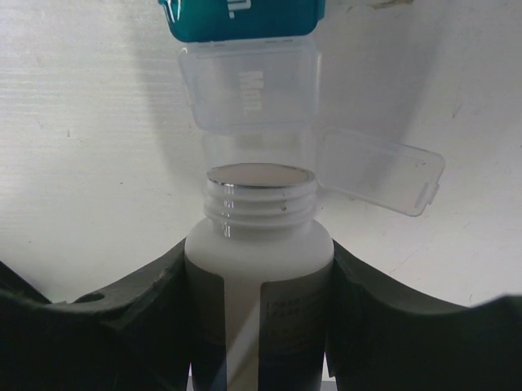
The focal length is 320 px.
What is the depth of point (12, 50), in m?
0.11
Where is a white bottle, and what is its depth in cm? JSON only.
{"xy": [259, 256], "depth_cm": 8.9}
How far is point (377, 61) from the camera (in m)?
0.11
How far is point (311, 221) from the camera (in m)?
0.10
